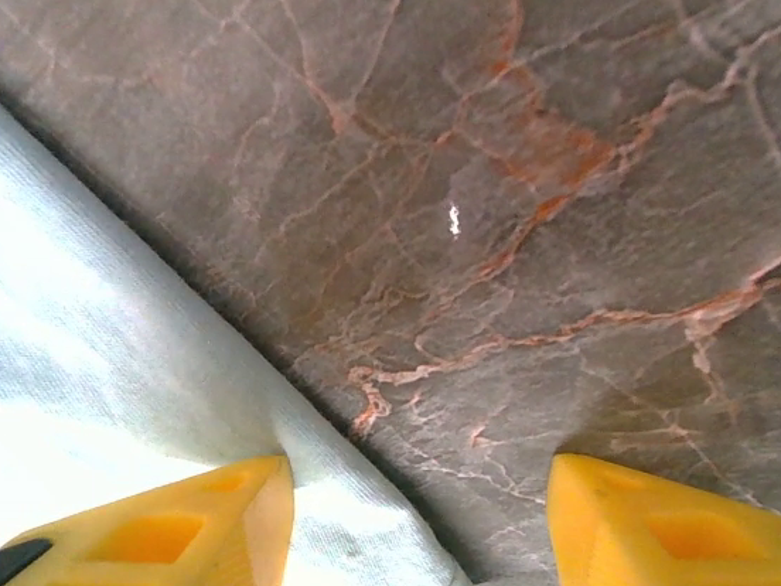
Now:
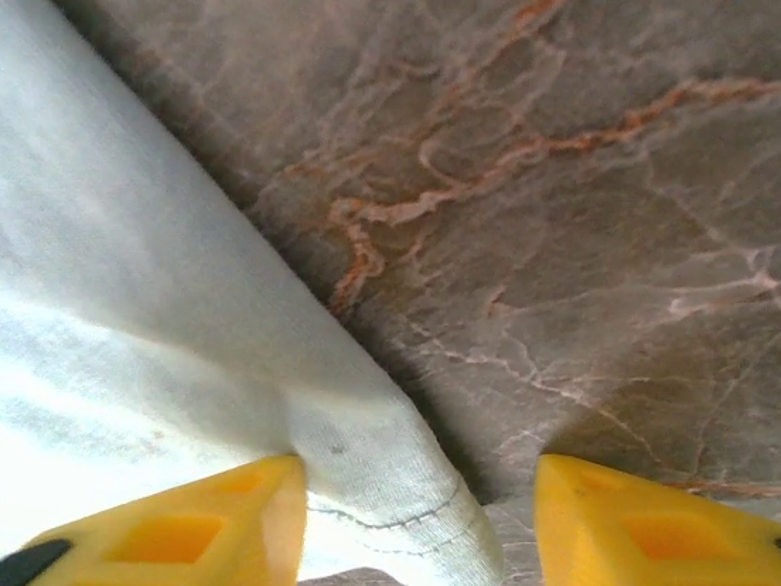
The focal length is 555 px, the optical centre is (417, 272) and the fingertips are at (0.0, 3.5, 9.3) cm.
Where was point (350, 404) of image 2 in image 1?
[362, 512]
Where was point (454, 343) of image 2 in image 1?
[448, 462]
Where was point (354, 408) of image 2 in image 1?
[366, 516]
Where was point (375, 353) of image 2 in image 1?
[384, 468]
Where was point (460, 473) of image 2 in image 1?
[457, 561]
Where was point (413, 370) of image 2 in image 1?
[416, 480]
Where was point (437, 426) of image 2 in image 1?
[436, 523]
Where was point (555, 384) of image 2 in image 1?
[529, 493]
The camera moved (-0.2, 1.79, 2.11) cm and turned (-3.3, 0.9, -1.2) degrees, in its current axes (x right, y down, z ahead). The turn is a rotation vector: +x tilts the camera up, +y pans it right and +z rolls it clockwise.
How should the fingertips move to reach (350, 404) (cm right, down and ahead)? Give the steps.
Match in image 1: (362, 512)
Lens distortion: small
With the camera's turn undone = (362, 512) rotated by (3.3, -0.9, 1.2) degrees = (350, 474)
Disparity in y = 474 - 404 = 70 px
Pixels from centre = 474 - 272 = 202 px
Depth = (focal length * move down - pixels from centre * move ahead) / disparity = (555 * 1.79 - 202 * 2.11) / 70 = (993.45 - 426.22) / 70 = 567.23 / 70 = 8.1 cm
Right of the camera = (x - centre x) * depth / focal length = (350 - 417) * 8.1 / 555 = -1.0 cm
Down from the camera = (y - centre y) * depth / focal length = (404 - 272) * 8.1 / 555 = 1.9 cm
Offset = (right, down, depth) - fingertips = (-1.0, 1.9, 8.1) - (0.0, 3.5, 9.3) = (-1.0, -1.6, -1.2) cm
Would the fingertips close on that exact spot? no
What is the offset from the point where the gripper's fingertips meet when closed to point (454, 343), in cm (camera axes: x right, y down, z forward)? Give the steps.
Match in image 1: (448, 462)
Lens distortion: small
With the camera's turn undone = (448, 462) rotated by (3.3, -0.9, 1.2) degrees = (435, 427)
Disparity in y = 427 - 343 = 84 px
Pixels from centre = 427 - 272 = 155 px
Depth = (focal length * move down - pixels from centre * move ahead) / disparity = (555 * 1.79 - 155 * 2.11) / 84 = (993.45 - 327.05) / 84 = 666.4 / 84 = 7.9 cm
Right of the camera = (x - centre x) * depth / focal length = (454 - 417) * 7.9 / 555 = 0.5 cm
Down from the camera = (y - centre y) * depth / focal length = (343 - 272) * 7.9 / 555 = 1.0 cm
Offset = (right, down, depth) - fingertips = (0.5, 1.0, 7.9) - (0.0, 3.5, 9.3) = (0.5, -2.5, -1.4) cm
Would the fingertips close on that exact spot? no
